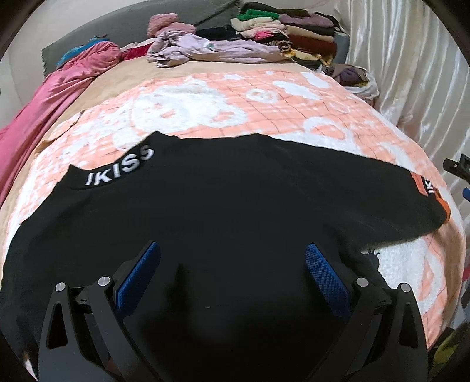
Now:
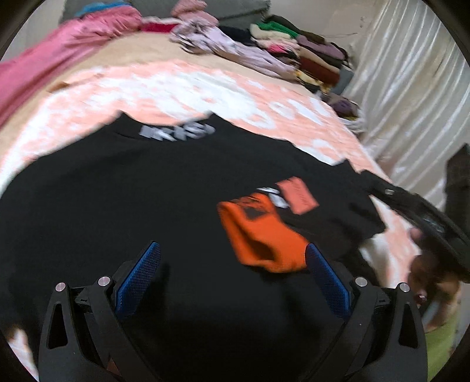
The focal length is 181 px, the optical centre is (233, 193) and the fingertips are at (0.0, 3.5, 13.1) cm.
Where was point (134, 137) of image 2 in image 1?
[83, 188]
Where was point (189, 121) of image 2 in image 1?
[125, 154]
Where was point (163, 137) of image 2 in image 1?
[103, 179]
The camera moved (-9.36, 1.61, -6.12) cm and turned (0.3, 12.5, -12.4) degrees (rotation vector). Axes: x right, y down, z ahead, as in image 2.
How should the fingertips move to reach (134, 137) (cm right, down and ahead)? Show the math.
Match in image 1: (83, 188)
Lens distortion: too large to triangulate
Depth by eye ≈ 17.6 cm
Right of the camera ≈ -11.2 cm
Down from the camera ≈ -6.4 cm
From the fingertips = (right, down, depth) − fingertips = (-11.2, -6.4, 17.6) − (0.0, 3.5, 13.1) = (-11.2, -9.9, 4.5) cm
Is that point where the fingertips would close? no
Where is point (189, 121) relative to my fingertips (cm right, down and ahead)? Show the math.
Match in image 1: (125, 154)
Lens distortion: too large to triangulate
Depth by eye ≈ 21.1 cm
Right of the camera ≈ -5.6 cm
Down from the camera ≈ -9.1 cm
From the fingertips = (right, down, depth) − fingertips = (-5.6, -9.1, 21.1) − (0.0, 3.5, 13.1) = (-5.6, -12.6, 8.0) cm
Is that point where the fingertips would close? no
